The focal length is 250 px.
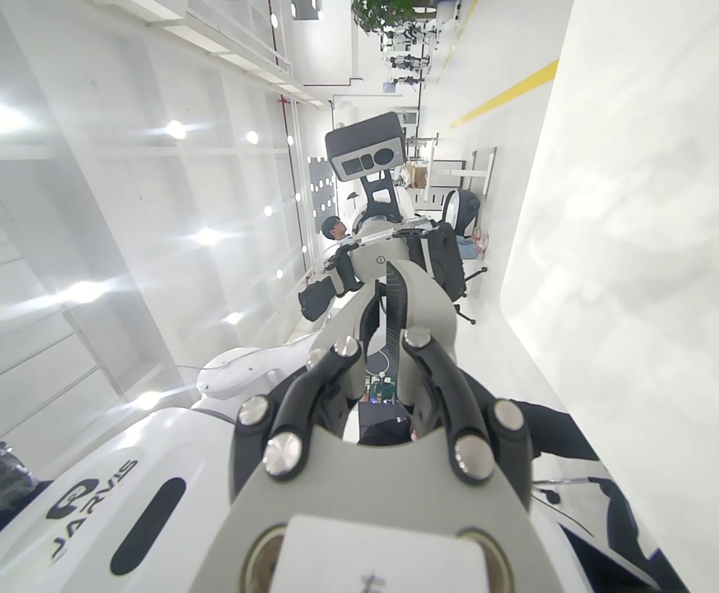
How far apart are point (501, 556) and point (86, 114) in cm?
512.9

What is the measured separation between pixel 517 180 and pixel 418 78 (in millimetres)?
5497

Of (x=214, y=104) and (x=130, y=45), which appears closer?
(x=130, y=45)

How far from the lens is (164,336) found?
383.7cm

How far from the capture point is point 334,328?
101 millimetres

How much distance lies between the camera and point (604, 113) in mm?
317

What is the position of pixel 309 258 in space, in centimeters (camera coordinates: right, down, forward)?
(-210.8, -57.5, 739.6)

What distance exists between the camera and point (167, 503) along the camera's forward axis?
25.9 cm

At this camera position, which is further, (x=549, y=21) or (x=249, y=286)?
(x=249, y=286)

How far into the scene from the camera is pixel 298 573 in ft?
0.15

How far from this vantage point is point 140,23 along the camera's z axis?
3498 millimetres

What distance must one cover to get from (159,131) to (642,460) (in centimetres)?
557.9

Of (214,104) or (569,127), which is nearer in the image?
(569,127)

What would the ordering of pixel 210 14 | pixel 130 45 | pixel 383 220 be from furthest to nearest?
pixel 210 14, pixel 130 45, pixel 383 220

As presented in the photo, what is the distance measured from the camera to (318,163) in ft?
22.30

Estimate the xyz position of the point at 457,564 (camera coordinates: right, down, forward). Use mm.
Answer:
(14, 51, 45)

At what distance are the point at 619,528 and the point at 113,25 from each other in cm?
630.7

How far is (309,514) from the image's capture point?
0.171 ft

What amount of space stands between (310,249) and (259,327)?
2.66 meters

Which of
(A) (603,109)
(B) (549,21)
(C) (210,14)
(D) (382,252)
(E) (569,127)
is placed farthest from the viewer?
(C) (210,14)

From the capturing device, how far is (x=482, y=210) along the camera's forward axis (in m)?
2.67

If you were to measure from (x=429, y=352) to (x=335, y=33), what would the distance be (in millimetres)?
7874

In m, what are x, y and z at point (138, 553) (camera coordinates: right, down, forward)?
(-0.223, 0.253, 0.226)
